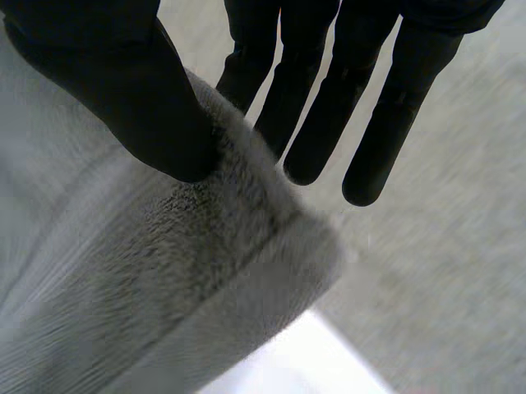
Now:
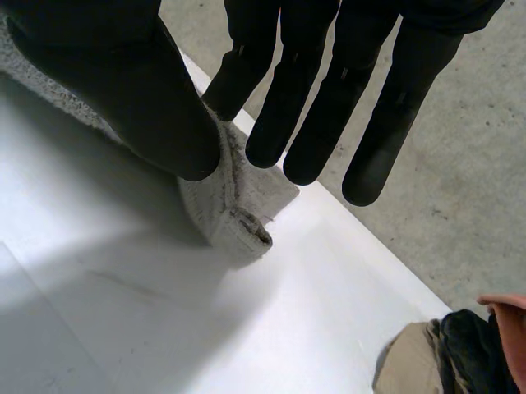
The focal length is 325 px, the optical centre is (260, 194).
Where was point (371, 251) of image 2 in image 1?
[313, 344]
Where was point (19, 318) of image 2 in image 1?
out of view
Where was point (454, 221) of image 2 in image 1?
[394, 312]
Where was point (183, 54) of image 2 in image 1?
hidden
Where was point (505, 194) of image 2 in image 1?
[435, 291]
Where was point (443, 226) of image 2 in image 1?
[385, 317]
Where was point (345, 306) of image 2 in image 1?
out of view
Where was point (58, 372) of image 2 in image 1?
out of view
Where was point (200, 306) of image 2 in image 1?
out of view
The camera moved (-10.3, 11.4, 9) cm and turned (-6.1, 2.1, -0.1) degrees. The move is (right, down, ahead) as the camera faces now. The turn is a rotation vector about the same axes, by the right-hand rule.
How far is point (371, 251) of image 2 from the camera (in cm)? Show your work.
In image 1: (313, 344)
Lens distortion: small
Without the rotation = (313, 344) rotated by (6.1, -2.1, 0.1) degrees = (299, 303)
Shift in x = 299 - 371 = -72 px
Pixels from centre = 299 - 260 = 39 px
Depth = (focal length * move right - pixels from centre * move ahead) / shift = (325 * (-10.3) - 39 * 9) / (-72) = (-3347.5 - 351) / (-72) = -3698.5 / (-72) = 51.4 cm
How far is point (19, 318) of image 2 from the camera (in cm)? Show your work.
In image 1: out of view, so can't triangulate
Depth ~ 12.3 cm
